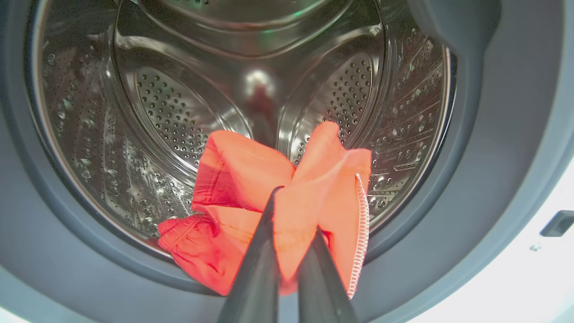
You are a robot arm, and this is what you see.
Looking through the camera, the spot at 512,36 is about 9.8 cm away.
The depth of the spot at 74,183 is 19.9 cm.
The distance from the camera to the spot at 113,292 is 17.8 cm.
